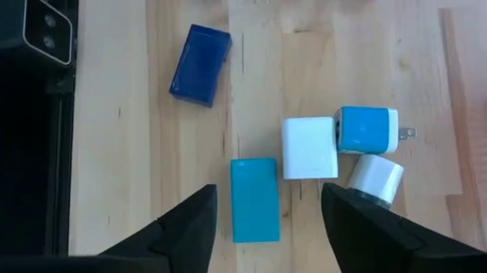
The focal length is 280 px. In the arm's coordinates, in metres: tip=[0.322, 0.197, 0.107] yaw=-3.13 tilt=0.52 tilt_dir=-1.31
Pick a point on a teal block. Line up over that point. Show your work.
Teal block: pixel (255, 200)
Going straight down, the gripper lands at: (282, 194)
Offset right in the picture ≈ -0.019 m
Offset up in the picture ≈ -0.005 m
Picture right, in the arm's axes = (cos(yaw), sin(yaw)) = (cos(-3.13), sin(-3.13)) = (-1.000, -0.012)
Picture up, in the arm's axes = (-sin(yaw), cos(yaw)) = (0.012, -1.000)
Move = offset right * picture right + offset up * picture up = -0.019 * (-1.000, -0.012) + (-0.005) * (0.012, -1.000) = (0.019, 0.005) m
Goal = tip + move = (0.322, 0.197) + (0.019, 0.005) = (0.341, 0.202) m
Length of the move = sqrt(0.019^2 + 0.005^2) = 0.01965 m
Lined up before moving (within 0.02 m)? 0.01965 < 0.02, so yes
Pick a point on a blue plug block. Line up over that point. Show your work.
Blue plug block: pixel (366, 129)
Going straight down, the gripper lands at: (282, 194)
Offset right in the picture ≈ 0.061 m
Offset up in the picture ≈ 0.046 m
Picture right, in the arm's axes = (cos(yaw), sin(yaw)) = (cos(-3.13), sin(-3.13)) = (-1.000, -0.012)
Picture up, in the arm's axes = (-sin(yaw), cos(yaw)) = (0.012, -1.000)
Move = offset right * picture right + offset up * picture up = 0.061 * (-1.000, -0.012) + 0.046 * (0.012, -1.000) = (-0.060, -0.047) m
Goal = tip + move = (0.322, 0.197) + (-0.060, -0.047) = (0.262, 0.150) m
Length of the move = sqrt((-0.060)^2 + (-0.047)^2) = 0.076 m
Lined up before moving (within 0.02 m)? 0.076 >= 0.02, so no
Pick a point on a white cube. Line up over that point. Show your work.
White cube: pixel (308, 147)
Going straight down, the gripper lands at: (282, 194)
Offset right in the picture ≈ 0.020 m
Offset up in the picture ≈ 0.035 m
Picture right, in the arm's axes = (cos(yaw), sin(yaw)) = (cos(-3.13), sin(-3.13)) = (-1.000, -0.012)
Picture up, in the arm's axes = (-sin(yaw), cos(yaw)) = (0.012, -1.000)
Move = offset right * picture right + offset up * picture up = 0.020 * (-1.000, -0.012) + 0.035 * (0.012, -1.000) = (-0.020, -0.035) m
Goal = tip + move = (0.322, 0.197) + (-0.020, -0.035) = (0.302, 0.162) m
Length of the move = sqrt((-0.020)^2 + (-0.035)^2) = 0.040 m
Lined up before moving (within 0.02 m)? 0.040 >= 0.02, so no
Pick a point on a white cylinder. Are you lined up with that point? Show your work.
White cylinder: pixel (378, 177)
Going straight down, the gripper lands at: (282, 194)
Offset right in the picture ≈ 0.067 m
Offset up in the picture ≈ 0.012 m
Picture right, in the arm's axes = (cos(yaw), sin(yaw)) = (cos(-3.13), sin(-3.13)) = (-1.000, -0.012)
Picture up, in the arm's axes = (-sin(yaw), cos(yaw)) = (0.012, -1.000)
Move = offset right * picture right + offset up * picture up = 0.067 * (-1.000, -0.012) + 0.012 * (0.012, -1.000) = (-0.067, -0.013) m
Goal = tip + move = (0.322, 0.197) + (-0.067, -0.013) = (0.255, 0.184) m
Length of the move = sqrt((-0.067)^2 + (-0.013)^2) = 0.068 m
Lined up (within 0.02 m)? 0.068 >= 0.02, so no
